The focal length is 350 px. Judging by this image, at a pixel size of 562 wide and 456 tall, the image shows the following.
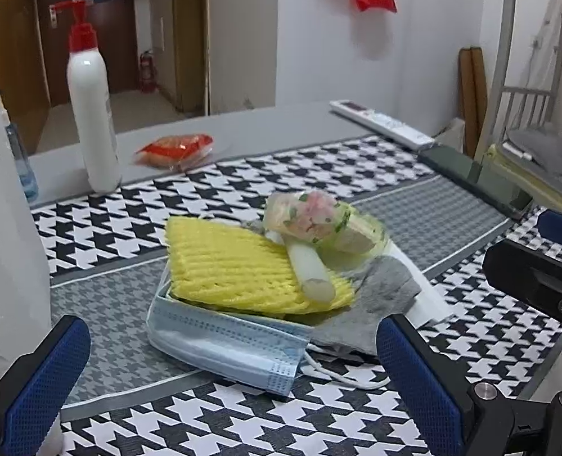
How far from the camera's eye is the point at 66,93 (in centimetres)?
294.5

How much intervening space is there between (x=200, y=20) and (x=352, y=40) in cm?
150.7

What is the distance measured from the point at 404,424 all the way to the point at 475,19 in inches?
97.30

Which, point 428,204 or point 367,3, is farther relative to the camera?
point 367,3

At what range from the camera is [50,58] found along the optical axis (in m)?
2.656

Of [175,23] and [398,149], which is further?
[175,23]

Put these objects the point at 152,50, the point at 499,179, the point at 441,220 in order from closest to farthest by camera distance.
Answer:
the point at 441,220, the point at 499,179, the point at 152,50

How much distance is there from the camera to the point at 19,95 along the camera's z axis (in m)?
1.718

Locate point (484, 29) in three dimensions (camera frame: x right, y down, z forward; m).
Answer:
(1.448, -1.309, 1.783)

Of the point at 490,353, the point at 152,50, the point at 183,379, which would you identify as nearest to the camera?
the point at 183,379

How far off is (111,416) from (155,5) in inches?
140.21

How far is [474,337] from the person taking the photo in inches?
8.34

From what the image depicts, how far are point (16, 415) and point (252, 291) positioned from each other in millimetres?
132

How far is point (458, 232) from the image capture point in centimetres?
31.3

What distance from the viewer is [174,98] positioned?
279.7cm

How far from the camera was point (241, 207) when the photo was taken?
0.319 meters

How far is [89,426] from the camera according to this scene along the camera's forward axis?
0.468ft

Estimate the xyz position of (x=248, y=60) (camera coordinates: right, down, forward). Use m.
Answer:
(-0.135, -0.787, 1.491)

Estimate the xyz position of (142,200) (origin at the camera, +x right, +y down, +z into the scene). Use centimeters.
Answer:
(-13.4, -2.7, 31.8)

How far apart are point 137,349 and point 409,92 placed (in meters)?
1.945

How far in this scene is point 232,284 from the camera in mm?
173

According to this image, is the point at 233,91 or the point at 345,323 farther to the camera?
the point at 233,91

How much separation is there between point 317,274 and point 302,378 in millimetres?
61
